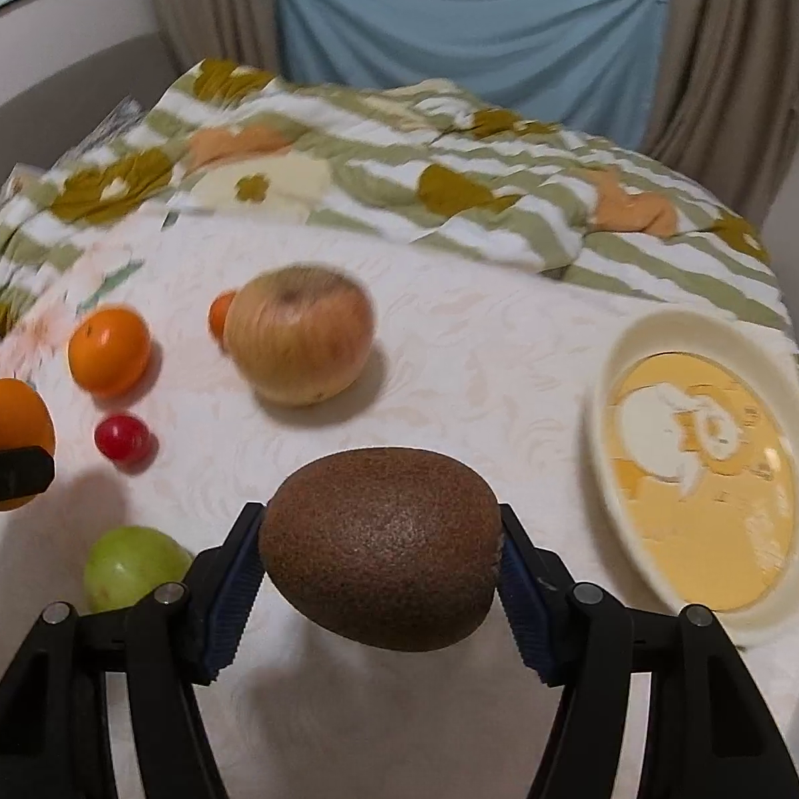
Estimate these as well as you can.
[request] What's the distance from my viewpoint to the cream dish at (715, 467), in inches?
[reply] 6.8 in
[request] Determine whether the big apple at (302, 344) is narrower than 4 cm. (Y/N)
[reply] N
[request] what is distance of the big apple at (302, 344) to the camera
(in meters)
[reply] 0.166 m
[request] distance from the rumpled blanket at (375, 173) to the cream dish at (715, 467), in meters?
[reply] 0.674 m
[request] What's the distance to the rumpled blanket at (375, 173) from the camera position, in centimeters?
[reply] 63.7 cm
